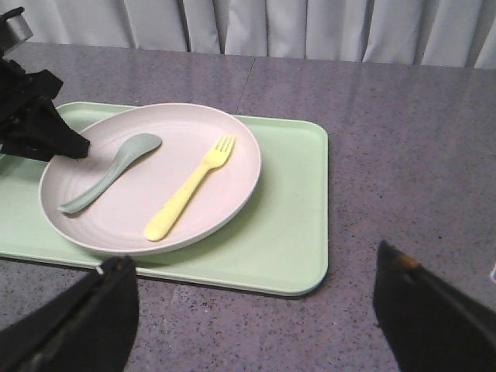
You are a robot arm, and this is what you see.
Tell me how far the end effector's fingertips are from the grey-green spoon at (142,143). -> The distance from the fingertips to the grey-green spoon at (142,143) is 39.1 centimeters.
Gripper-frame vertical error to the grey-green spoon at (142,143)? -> The TCP, moving up or down in the gripper's own frame to center on the grey-green spoon at (142,143), needs to go 5.8 centimeters down.
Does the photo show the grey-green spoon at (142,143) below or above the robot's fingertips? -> In the photo, the grey-green spoon at (142,143) is above the robot's fingertips.
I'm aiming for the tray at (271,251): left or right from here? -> To reach the tray at (271,251), the hand has to go right.
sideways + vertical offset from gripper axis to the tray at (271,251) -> Aligning the claw with the tray at (271,251) in the tool frame takes 2.0 centimeters right and 11.7 centimeters down.
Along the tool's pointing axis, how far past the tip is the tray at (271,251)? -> Along where the gripper points, the separation between its tips and the tray at (271,251) is 20.9 centimeters.
